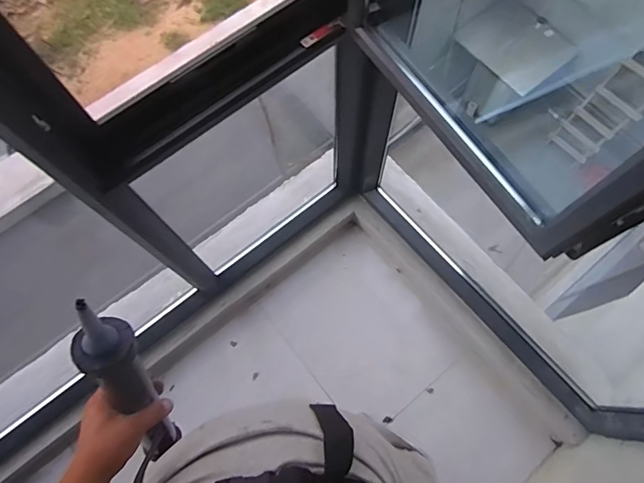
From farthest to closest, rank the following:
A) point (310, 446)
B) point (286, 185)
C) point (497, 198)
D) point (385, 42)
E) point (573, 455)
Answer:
point (286, 185)
point (573, 455)
point (385, 42)
point (497, 198)
point (310, 446)

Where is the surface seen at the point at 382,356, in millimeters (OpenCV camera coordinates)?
(223, 423, 1611)

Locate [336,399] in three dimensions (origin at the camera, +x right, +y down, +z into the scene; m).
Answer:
(0.052, 0.576, 1.597)

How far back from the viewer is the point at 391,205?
1.621 m

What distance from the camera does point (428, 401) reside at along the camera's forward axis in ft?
5.115

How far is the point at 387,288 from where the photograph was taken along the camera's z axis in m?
1.661

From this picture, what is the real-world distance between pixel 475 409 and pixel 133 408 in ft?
4.288

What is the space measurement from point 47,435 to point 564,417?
68.68 inches

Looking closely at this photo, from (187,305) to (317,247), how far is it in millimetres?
516

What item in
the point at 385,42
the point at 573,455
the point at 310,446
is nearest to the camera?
the point at 310,446

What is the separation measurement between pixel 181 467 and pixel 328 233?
1.264 metres

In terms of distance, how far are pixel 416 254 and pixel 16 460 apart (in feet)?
5.091

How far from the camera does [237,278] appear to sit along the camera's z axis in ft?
5.287

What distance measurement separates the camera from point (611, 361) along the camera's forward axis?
1709 mm

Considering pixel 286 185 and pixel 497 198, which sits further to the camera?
pixel 286 185

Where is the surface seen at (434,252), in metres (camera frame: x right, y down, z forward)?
(0.411, 0.041, 1.600)

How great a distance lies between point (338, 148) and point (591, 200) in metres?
0.908

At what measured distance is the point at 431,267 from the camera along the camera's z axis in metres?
1.610

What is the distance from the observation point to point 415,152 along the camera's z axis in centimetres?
234.3

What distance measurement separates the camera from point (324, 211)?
163.9 centimetres

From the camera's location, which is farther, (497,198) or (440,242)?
(440,242)

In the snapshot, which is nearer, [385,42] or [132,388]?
[132,388]

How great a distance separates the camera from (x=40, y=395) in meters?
1.506
